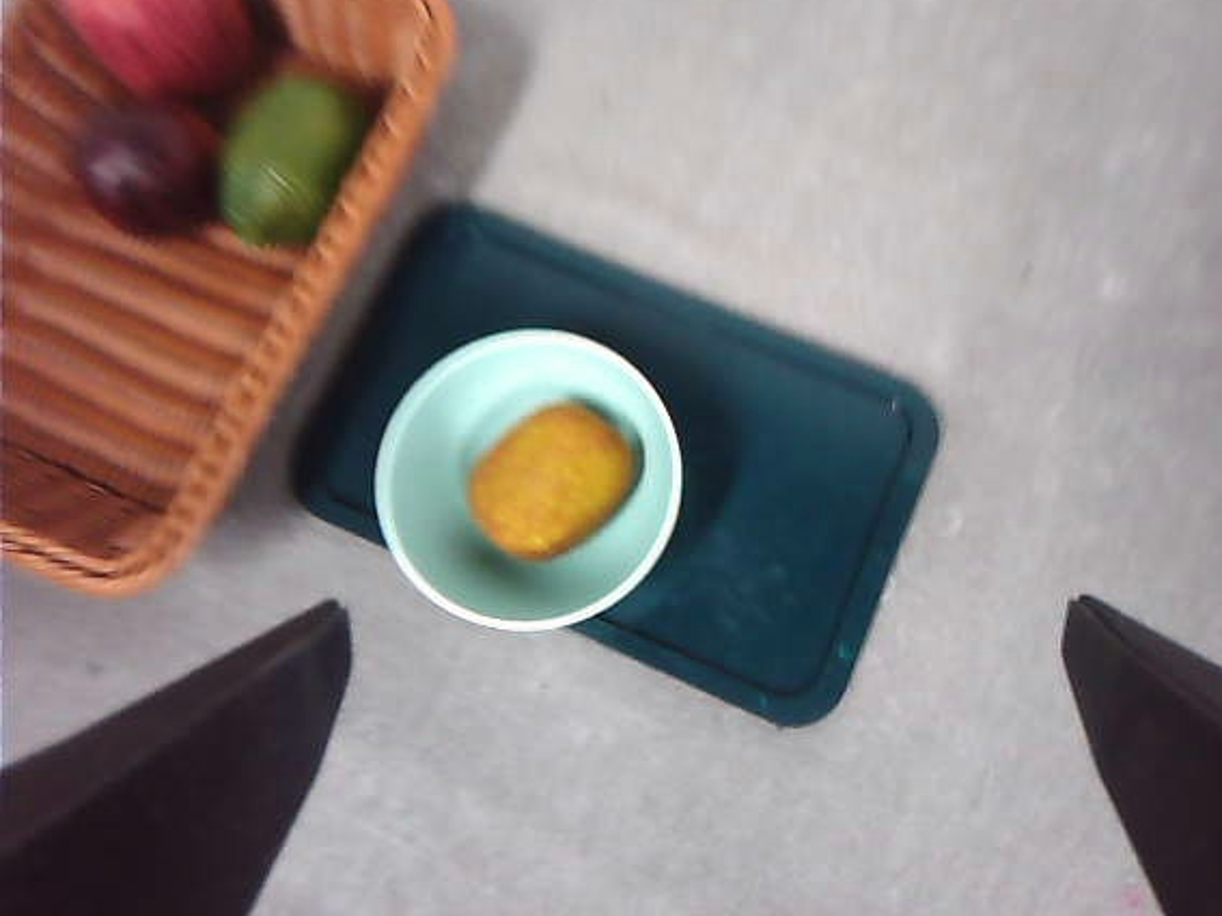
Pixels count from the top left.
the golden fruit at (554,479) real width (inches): 3
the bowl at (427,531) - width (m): 0.12
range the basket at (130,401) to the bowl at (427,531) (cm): 16
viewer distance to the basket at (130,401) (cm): 44
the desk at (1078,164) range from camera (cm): 48
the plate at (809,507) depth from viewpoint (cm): 44
